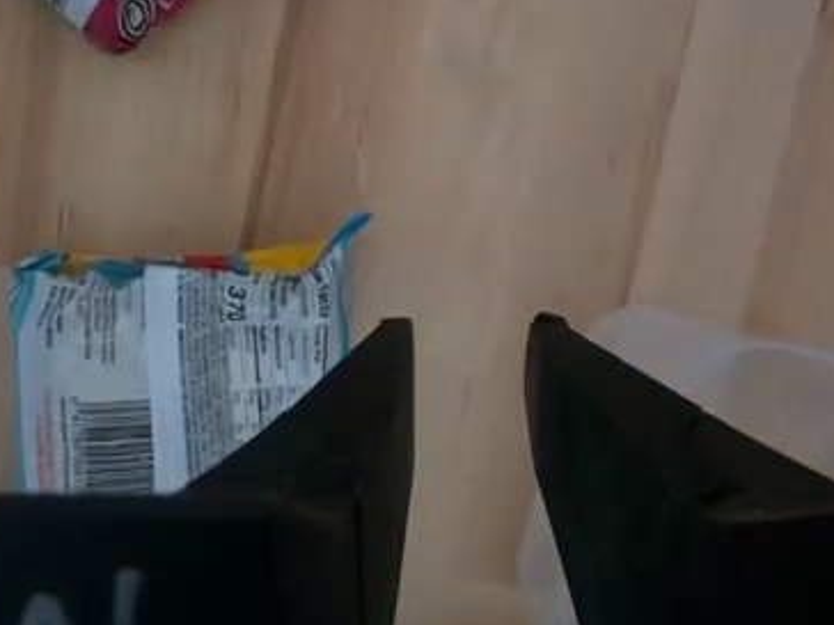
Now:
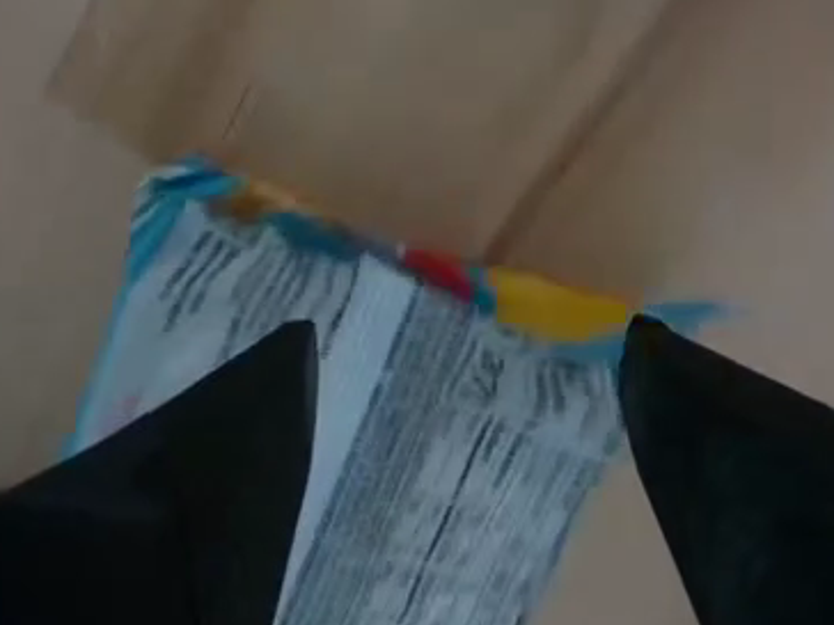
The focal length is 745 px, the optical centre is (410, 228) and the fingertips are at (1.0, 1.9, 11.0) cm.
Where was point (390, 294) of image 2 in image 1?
[167, 278]
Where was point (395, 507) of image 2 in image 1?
[225, 401]
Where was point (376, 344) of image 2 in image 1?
[169, 310]
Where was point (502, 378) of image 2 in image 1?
[247, 299]
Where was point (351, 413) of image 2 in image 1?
[172, 354]
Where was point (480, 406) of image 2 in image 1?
[241, 319]
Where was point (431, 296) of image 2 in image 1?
[193, 271]
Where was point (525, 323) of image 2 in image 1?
[260, 268]
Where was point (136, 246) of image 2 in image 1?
[14, 311]
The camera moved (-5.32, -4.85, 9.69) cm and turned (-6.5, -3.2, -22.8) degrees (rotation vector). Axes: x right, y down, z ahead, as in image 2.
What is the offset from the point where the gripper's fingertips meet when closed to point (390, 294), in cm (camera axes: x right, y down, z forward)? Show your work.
Same point in image 1: (167, 278)
Lens distortion: small
Corrected for the turn = (167, 278) rotated by (6.5, 3.2, 22.8) degrees = (226, 106)
Shift in y = 106 − 294 = -188 px
Pixels from centre = 106 − 228 = -122 px
Depth = (focal length × move down − pixels from centre × move ahead) / shift = (745 × (-4.85) − (-122) × 9.69) / (-188) = (-3613.25 − (-1182.18)) / (-188) = -2431.07 / (-188) = 12.9 cm
Right of the camera = (x − centre x) × depth / focal length = (390 − 410) × 12.9 / 745 = -0.3 cm
Down from the camera = (y − centre y) × depth / focal length = (294 − 228) × 12.9 / 745 = 1.1 cm
Offset = (right, down, depth) − fingertips = (-0.3, 1.1, 12.9) − (1.0, 1.9, 11.0) = (-1.3, -0.8, 1.9) cm
Between the fingers? no
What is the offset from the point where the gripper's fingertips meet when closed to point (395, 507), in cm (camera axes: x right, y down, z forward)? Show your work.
Same point in image 1: (225, 401)
Lens distortion: small
Corrected for the turn = (225, 401) rotated by (6.5, 3.2, 22.8) degrees = (235, 240)
Shift in y = 240 − 507 = -267 px
Pixels from centre = 240 − 228 = 12 px
Depth = (focal length × move down − pixels from centre × move ahead) / shift = (745 × (-4.85) − 12 × 9.69) / (-267) = (-3613.25 − 116.28) / (-267) = -3729.53 / (-267) = 14.0 cm
Right of the camera = (x − centre x) × depth / focal length = (395 − 410) × 14.0 / 745 = -0.3 cm
Down from the camera = (y − centre y) × depth / focal length = (507 − 228) × 14.0 / 745 = 5.2 cm
Offset = (right, down, depth) − fingertips = (-0.3, 5.2, 14.0) − (1.0, 1.9, 11.0) = (-1.3, 3.3, 3.0) cm
Between the fingers? no
